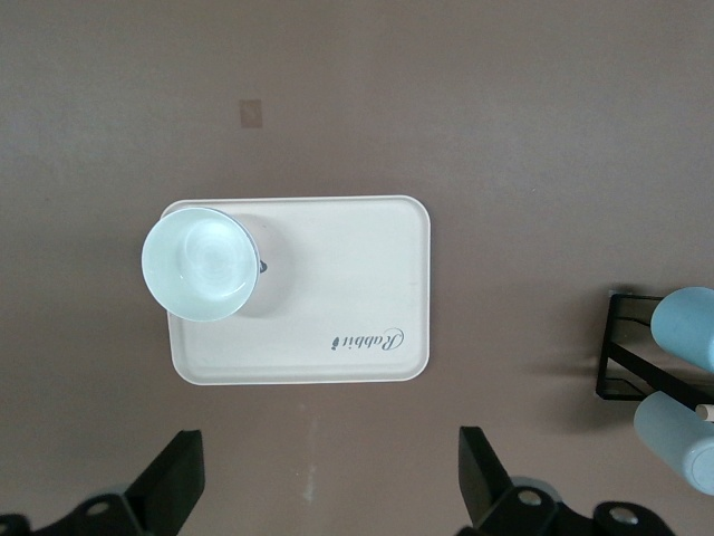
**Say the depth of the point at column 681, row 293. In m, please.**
0.430 m

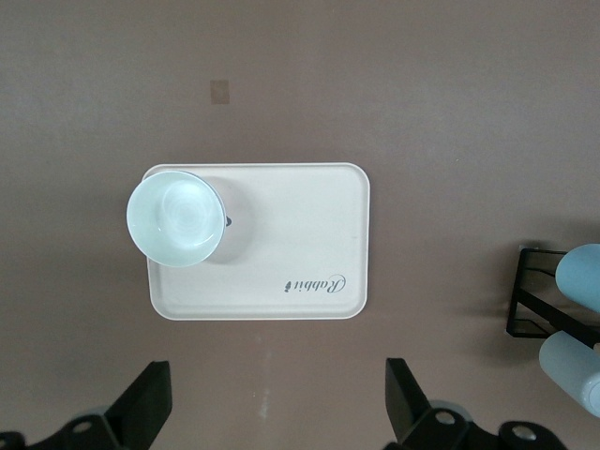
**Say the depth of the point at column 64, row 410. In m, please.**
0.556 m

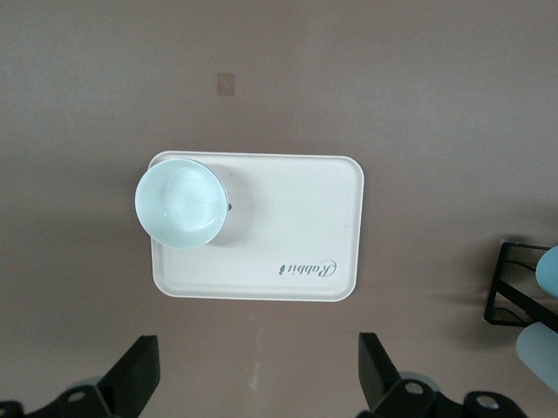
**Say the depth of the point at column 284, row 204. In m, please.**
0.493 m

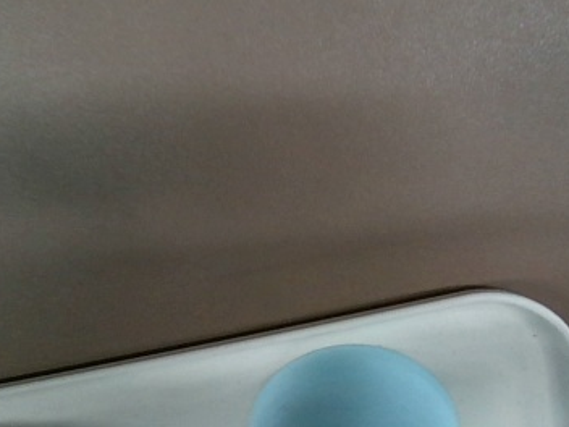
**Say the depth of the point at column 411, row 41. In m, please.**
0.193 m

